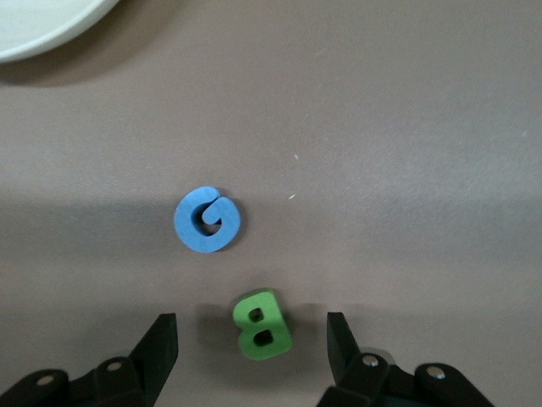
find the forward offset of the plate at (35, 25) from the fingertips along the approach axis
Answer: 19 mm
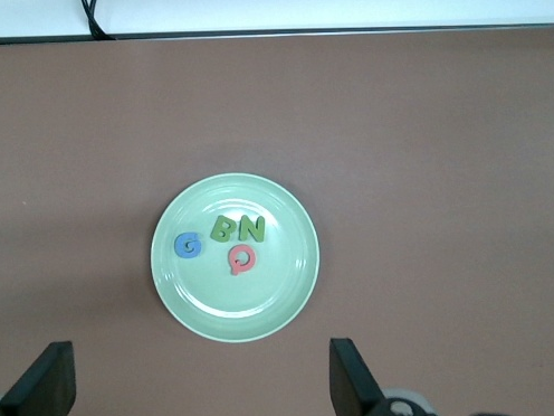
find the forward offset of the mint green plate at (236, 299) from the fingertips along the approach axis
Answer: 347 mm
